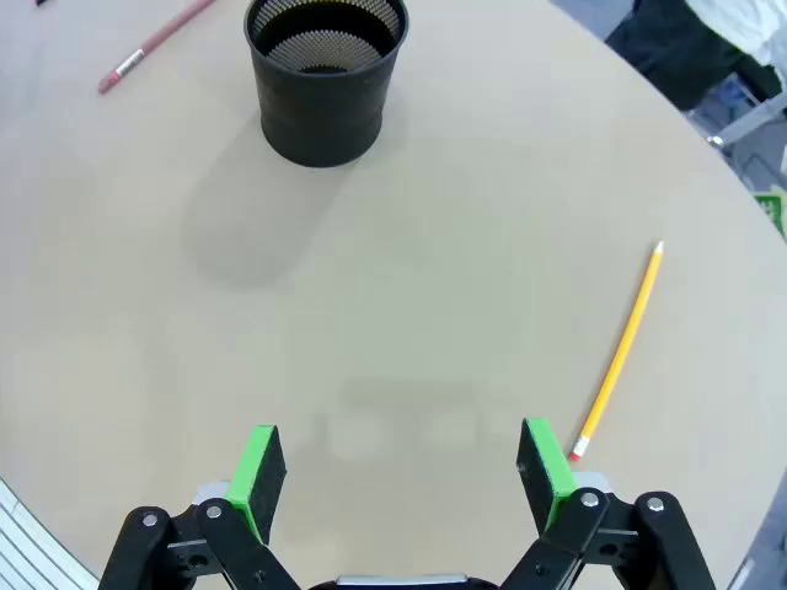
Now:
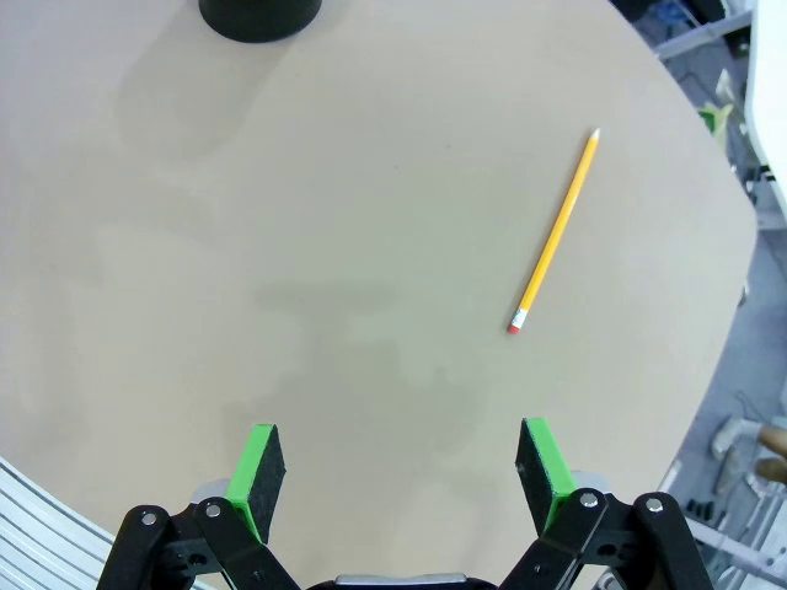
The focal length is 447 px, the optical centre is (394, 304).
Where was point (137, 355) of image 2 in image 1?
[195, 465]
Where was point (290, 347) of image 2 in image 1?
[347, 471]
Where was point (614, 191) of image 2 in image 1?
[679, 304]
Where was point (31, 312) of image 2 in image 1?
[94, 411]
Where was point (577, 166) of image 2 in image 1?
[641, 282]
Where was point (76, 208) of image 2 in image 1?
[143, 319]
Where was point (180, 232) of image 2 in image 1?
[243, 354]
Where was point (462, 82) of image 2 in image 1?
[524, 204]
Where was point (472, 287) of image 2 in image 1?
[533, 414]
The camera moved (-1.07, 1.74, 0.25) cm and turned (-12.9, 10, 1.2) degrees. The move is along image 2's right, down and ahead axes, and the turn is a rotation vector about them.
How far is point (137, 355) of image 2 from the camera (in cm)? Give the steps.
Match in image 1: (195, 465)
Lens distortion: too large to triangulate
Depth ≈ 22.7 cm
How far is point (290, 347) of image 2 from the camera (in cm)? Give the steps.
Match in image 1: (347, 471)
Lens distortion: too large to triangulate
Depth ≈ 25.7 cm
